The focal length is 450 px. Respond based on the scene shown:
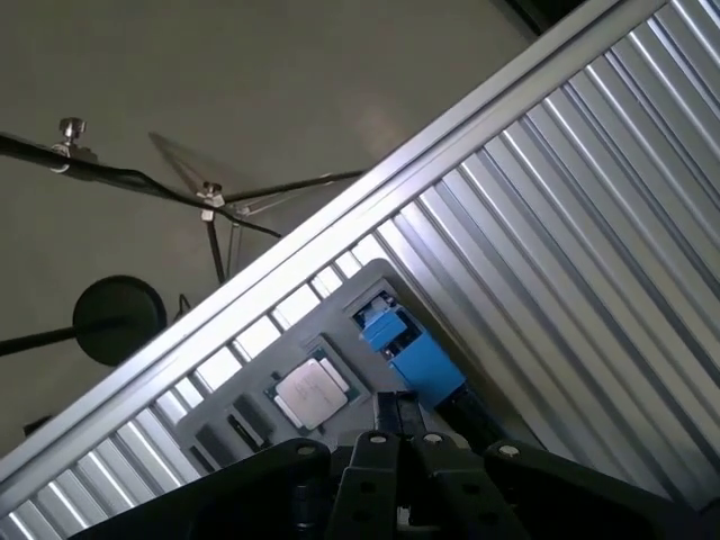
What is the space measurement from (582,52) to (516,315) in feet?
0.68

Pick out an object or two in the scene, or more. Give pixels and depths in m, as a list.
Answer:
- chip [316,389]: 0.319 m
- blue rail [411,354]: 0.182 m

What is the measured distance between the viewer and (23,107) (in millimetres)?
1184

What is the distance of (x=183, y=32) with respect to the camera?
3.866ft

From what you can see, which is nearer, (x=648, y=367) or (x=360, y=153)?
(x=648, y=367)

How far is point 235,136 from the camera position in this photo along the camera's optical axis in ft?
3.85

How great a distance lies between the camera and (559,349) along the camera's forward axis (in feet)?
1.11

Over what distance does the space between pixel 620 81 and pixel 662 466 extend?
0.30 m

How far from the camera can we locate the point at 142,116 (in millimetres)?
1178

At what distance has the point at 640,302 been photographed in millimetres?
337

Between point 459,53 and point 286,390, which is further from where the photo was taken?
point 459,53

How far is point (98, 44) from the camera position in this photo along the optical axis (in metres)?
1.18

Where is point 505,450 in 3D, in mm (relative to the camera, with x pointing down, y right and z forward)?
(44, 37, 112)

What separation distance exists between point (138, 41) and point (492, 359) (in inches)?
50.80

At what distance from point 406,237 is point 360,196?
4.7cm

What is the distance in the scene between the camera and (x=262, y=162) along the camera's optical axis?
3.846 ft

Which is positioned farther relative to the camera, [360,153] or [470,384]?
[360,153]

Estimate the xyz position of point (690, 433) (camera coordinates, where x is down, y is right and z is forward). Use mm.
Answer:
(121, 254, 338)
